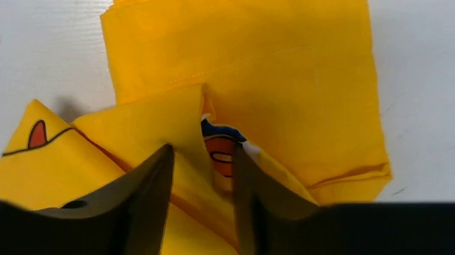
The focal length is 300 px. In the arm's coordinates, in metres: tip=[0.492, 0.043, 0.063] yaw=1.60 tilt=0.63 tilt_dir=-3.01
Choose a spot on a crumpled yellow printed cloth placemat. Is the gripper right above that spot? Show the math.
Crumpled yellow printed cloth placemat: at (274, 48)
Spot straight below the gripper: (202, 152)
Error right in the image ≈ 0.037 m
Error up in the image ≈ 0.051 m
Image right, in the arm's axes = (cos(yaw), sin(yaw)) = (cos(1.60), sin(1.60)) = (-0.029, 1.000)
Image up, in the arm's axes = (-sin(yaw), cos(yaw)) = (-1.000, -0.029)
Move = error right · image right + error up · image up = 0.037 · (-0.029, 1.000) + 0.051 · (-1.000, -0.029) = (-0.052, 0.036) m
Goal = tip + move = (0.492, 0.043) + (-0.052, 0.036) = (0.440, 0.079) m
Length of the move = √((-0.052)² + 0.036²) = 0.063 m
Lined up (within 0.02 m)? 0.063 ≥ 0.02, so no
